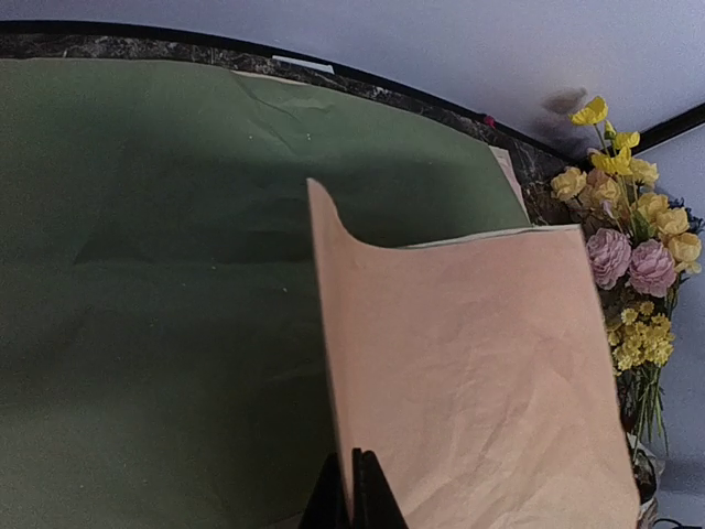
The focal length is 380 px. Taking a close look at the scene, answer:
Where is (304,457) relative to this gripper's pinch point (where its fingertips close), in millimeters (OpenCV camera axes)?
(-22, 45, 86)

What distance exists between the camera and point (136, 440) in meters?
0.139

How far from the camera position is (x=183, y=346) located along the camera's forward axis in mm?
163

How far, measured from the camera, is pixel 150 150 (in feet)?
0.581

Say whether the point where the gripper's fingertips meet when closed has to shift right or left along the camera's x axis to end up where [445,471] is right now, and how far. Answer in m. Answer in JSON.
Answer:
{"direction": "right", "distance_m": 0.041}

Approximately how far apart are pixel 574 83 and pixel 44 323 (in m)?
0.576

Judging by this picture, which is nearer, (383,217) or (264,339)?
(264,339)

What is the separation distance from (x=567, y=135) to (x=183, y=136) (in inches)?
23.89

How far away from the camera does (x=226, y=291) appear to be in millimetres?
183

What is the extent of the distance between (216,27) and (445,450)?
1.042ft

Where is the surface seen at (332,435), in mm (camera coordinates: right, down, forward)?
(-6, 91, 190)

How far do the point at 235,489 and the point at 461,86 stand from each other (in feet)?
1.411

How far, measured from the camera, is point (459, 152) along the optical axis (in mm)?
338

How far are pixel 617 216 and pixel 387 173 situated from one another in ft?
1.159

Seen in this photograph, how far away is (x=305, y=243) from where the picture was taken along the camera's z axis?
0.217 meters

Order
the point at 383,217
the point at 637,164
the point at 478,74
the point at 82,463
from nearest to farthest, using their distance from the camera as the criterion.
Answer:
the point at 82,463 → the point at 383,217 → the point at 478,74 → the point at 637,164

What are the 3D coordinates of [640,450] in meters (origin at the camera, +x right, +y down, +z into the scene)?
(0.517, 0.320, 0.459)

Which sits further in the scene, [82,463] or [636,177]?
[636,177]

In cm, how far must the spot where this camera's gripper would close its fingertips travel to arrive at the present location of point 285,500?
10.3

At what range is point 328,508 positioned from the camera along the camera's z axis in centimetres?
6.4

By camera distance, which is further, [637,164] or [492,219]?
[637,164]

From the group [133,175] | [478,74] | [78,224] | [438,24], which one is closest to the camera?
[78,224]

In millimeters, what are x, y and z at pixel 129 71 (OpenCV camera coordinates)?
(-127, -115, 179)

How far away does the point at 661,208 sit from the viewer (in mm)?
375

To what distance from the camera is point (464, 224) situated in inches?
12.04

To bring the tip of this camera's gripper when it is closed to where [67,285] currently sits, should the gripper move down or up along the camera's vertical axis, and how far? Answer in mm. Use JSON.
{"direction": "up", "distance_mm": 45}

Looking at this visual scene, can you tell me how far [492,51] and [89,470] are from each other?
46.0cm
